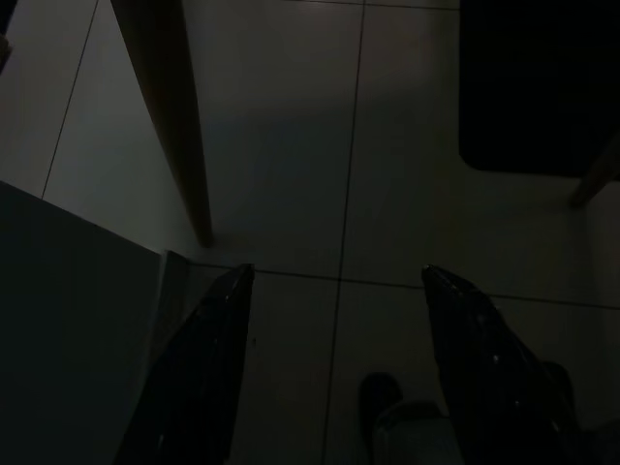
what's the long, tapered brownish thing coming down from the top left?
it looks like a wooden leg of a piece of furniture.
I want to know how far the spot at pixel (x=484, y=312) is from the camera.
8.2 centimeters
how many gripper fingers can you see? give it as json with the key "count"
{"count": 2}
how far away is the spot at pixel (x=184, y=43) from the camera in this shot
31.3 centimeters
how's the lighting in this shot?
very dark and dim
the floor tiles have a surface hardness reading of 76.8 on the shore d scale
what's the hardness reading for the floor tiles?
76.8 shore d
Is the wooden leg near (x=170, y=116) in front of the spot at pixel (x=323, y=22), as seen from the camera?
yes
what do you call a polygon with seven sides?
a seven-sided polygon is called a heptagon.
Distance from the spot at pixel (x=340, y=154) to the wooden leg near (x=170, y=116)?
43.1 centimeters
